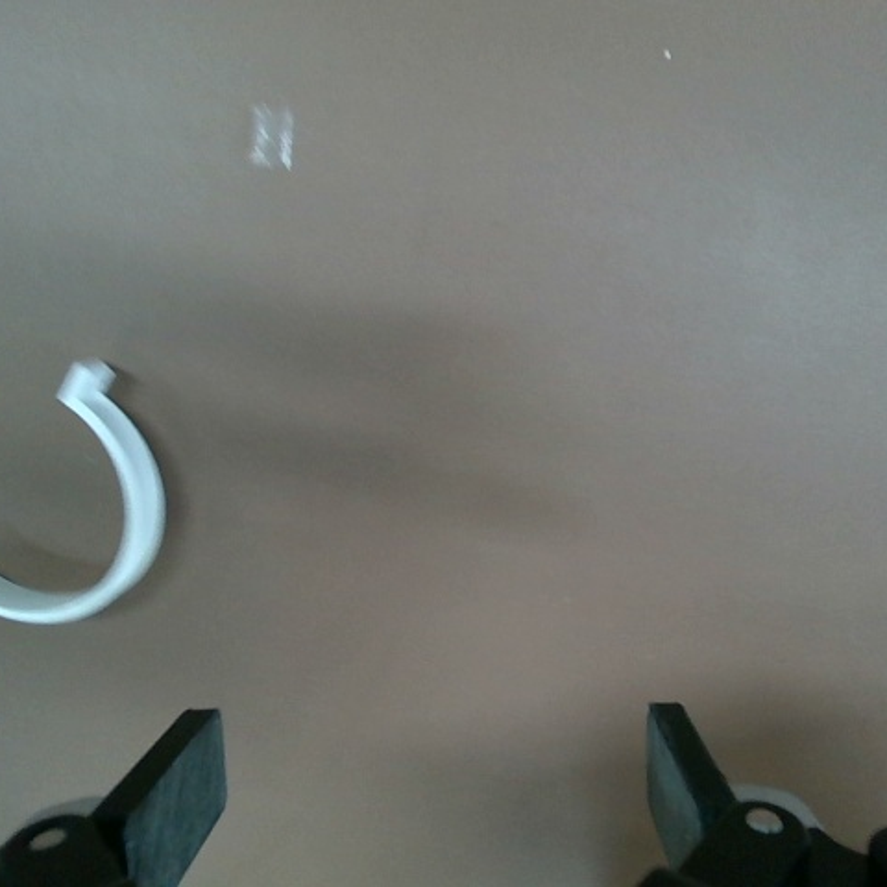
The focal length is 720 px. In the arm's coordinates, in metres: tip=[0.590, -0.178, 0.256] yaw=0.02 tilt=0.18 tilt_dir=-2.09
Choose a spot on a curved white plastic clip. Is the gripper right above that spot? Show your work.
Curved white plastic clip: at (143, 512)
Going straight down, the gripper lands at: (508, 450)
Offset right in the image ≈ -0.223 m
Offset up in the image ≈ -0.039 m
Image right, in the arm's axes = (cos(yaw), sin(yaw)) = (cos(0.02), sin(0.02)) = (1.000, 0.020)
Image up, in the arm's axes = (-sin(yaw), cos(yaw)) = (-0.020, 1.000)
Move = offset right × image right + offset up × image up = -0.223 × (1.000, 0.020) + (-0.039) × (-0.020, 1.000) = (-0.222, -0.043) m
New position = tip + move = (0.590, -0.178) + (-0.222, -0.043) = (0.368, -0.221) m
Distance to move = √((-0.222)² + (-0.043)²) = 0.226 m
Lined up (within 0.02 m)? 0.226 ≥ 0.02, so no
